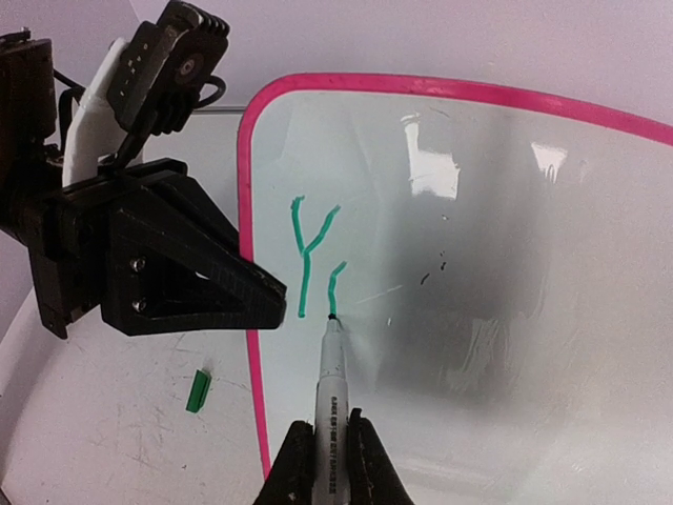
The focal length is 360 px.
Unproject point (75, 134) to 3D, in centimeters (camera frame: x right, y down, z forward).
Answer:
(-10.5, -4.9, 11.9)

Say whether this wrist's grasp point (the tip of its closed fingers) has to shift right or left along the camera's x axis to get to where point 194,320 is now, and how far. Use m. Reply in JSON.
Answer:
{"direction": "left", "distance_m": 0.060}

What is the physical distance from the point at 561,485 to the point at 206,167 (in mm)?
557

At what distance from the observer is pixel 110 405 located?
32.5 cm

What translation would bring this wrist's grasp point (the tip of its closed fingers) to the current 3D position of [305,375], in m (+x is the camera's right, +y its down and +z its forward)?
(-0.012, 0.001, 0.056)

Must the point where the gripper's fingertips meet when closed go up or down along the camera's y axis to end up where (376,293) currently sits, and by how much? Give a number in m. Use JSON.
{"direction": "up", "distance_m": 0.038}

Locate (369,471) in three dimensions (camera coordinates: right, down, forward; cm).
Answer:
(0.9, 4.7, 6.8)

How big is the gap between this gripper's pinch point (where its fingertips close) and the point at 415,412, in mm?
57

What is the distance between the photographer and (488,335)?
11.5cm

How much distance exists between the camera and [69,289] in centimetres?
12.5

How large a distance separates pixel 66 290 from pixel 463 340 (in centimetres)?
15.7

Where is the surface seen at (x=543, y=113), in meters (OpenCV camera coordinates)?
(0.061, -0.040, 0.085)

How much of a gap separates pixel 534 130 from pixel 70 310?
185 millimetres

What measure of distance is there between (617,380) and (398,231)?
106 mm

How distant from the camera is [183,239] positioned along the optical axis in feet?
0.435

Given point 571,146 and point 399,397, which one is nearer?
point 571,146

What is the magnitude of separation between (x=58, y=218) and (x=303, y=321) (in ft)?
0.351

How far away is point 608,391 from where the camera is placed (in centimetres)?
10.6

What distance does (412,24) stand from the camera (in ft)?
1.357

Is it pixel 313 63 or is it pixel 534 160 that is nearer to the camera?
pixel 534 160

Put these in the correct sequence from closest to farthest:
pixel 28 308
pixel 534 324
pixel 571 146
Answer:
pixel 571 146 < pixel 534 324 < pixel 28 308

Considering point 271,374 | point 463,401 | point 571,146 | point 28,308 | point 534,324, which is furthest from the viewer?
point 28,308

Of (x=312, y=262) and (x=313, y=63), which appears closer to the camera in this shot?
(x=312, y=262)

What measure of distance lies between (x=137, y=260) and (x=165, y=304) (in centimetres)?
2.7

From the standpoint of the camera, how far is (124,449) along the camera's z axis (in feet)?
0.961

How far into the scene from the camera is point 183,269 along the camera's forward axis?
0.530 ft

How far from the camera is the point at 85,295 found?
13.4cm
